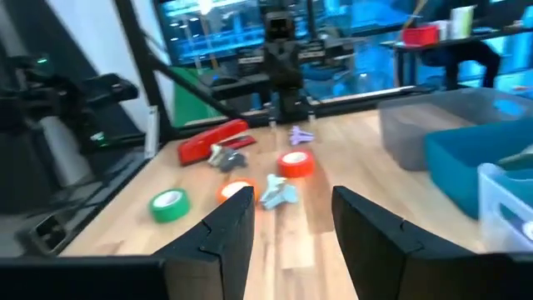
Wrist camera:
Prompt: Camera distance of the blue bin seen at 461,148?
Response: Roughly 390 mm.

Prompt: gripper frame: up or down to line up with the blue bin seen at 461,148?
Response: The gripper should go down.

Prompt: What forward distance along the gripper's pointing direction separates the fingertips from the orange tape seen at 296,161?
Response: Estimated 347 mm.

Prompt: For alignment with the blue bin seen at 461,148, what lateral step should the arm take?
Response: Roughly 268 mm right.

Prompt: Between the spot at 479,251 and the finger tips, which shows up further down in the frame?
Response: In the frame, the spot at 479,251 appears further down.

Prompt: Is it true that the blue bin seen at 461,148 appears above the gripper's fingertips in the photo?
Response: Yes.

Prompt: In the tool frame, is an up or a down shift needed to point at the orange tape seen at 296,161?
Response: Shift down.

